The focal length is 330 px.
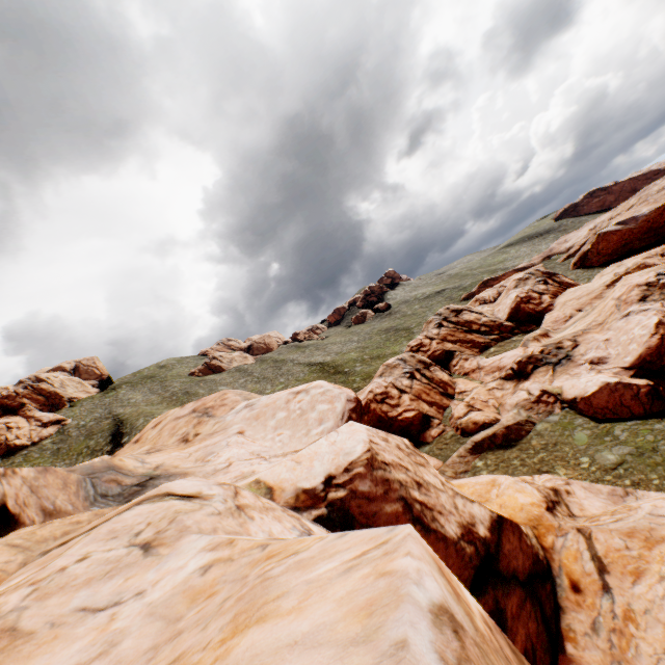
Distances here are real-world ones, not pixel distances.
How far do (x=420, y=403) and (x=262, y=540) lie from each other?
34.9 meters

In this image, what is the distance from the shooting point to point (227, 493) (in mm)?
8656

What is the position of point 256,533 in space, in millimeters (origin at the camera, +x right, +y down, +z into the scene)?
(-1675, 4410, 7293)

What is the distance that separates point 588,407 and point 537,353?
10.1 m

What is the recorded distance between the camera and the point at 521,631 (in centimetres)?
1095

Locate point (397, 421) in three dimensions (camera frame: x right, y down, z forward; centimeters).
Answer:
(720, 985, 3688)

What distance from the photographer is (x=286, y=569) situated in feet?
11.6

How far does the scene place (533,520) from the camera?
1576cm

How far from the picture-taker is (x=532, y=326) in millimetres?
49156

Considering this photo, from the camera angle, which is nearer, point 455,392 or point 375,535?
point 375,535

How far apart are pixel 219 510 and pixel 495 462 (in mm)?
27411

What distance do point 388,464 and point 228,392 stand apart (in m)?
16.9

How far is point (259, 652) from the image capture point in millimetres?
2211

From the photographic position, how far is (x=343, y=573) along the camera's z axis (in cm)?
289

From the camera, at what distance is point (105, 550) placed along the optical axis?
6355 mm

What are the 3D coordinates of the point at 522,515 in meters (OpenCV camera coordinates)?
(9.19, 8.89, 16.11)

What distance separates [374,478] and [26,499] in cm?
1086

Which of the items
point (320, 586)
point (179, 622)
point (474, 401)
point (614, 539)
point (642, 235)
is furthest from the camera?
point (642, 235)

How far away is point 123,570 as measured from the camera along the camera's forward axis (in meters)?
5.59

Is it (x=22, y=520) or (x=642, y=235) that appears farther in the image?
(x=642, y=235)

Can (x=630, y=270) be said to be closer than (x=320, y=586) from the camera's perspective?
No

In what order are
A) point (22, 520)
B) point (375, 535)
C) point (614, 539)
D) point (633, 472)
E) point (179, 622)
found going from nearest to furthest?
1. point (375, 535)
2. point (179, 622)
3. point (22, 520)
4. point (614, 539)
5. point (633, 472)

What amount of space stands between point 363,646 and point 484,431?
111 feet
